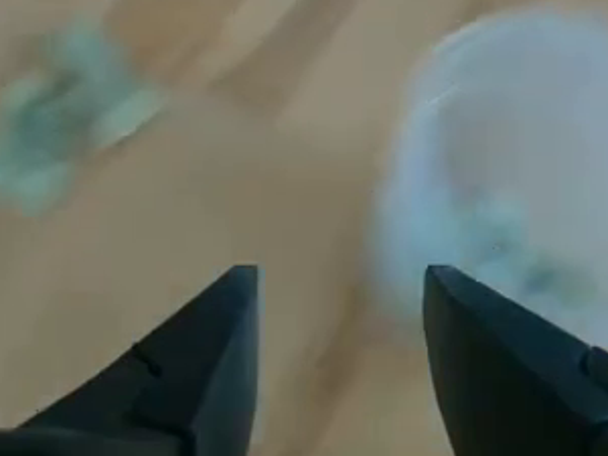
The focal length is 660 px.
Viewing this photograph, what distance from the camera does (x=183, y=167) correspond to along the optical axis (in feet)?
0.822

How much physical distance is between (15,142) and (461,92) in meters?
0.158

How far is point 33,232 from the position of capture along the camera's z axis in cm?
22.7

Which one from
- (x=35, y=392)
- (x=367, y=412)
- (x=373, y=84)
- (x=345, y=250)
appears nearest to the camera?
(x=35, y=392)

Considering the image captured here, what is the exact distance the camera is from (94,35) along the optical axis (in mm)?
266

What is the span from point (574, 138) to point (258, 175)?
116 millimetres

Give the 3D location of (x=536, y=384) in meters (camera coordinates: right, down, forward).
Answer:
(0.023, 0.016, 0.068)

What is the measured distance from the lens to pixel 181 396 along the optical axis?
67 mm

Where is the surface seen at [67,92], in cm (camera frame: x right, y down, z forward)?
(-9.1, -5.3, 25.1)

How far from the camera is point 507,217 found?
261 mm

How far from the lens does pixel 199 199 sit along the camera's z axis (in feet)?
0.810

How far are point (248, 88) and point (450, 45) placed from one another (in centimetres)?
10.5

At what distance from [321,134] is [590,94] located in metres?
0.103

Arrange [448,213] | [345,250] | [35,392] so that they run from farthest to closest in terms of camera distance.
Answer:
[345,250] → [35,392] → [448,213]

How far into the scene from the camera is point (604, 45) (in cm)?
20.7

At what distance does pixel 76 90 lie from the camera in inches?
9.94

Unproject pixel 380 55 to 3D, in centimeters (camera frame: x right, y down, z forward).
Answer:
(3.4, -7.8, 29.6)

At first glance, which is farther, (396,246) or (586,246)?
(586,246)

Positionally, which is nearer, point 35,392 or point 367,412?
point 35,392

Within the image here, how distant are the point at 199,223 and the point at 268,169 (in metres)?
0.036

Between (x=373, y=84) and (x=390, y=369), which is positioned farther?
(x=373, y=84)

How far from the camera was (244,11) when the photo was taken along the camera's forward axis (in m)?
0.290

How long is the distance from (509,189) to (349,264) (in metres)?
0.069
